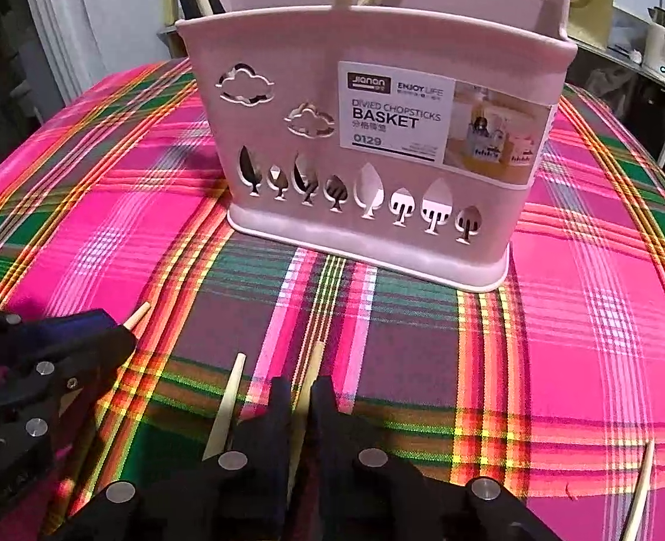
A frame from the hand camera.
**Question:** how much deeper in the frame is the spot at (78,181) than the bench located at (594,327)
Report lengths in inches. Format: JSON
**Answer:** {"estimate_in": 4.0}

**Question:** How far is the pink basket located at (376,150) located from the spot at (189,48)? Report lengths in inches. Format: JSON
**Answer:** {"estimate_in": 3.3}

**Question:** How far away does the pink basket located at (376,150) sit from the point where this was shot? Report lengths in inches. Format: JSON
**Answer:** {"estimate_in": 5.0}

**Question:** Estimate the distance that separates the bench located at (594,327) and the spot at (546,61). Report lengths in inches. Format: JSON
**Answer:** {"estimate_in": 4.7}

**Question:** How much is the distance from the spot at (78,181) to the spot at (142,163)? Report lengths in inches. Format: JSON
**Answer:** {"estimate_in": 2.5}

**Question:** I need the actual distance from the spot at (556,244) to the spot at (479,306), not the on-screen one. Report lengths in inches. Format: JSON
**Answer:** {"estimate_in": 2.8}

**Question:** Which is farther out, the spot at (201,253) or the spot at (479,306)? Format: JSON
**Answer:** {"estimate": "spot at (201,253)"}

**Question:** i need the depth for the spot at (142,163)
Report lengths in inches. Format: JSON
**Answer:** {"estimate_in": 9.4}

